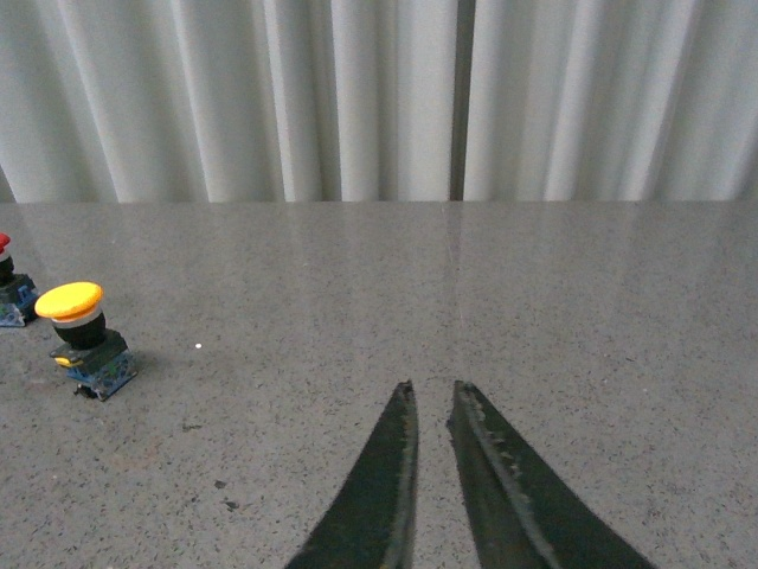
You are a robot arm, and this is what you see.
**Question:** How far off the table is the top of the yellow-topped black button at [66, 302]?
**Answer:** Its top is 3.2 inches up.

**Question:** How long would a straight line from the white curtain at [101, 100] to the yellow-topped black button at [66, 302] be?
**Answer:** That's roughly 18.3 inches.

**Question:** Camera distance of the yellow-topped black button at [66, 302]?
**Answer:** Looks like 11.5 inches.

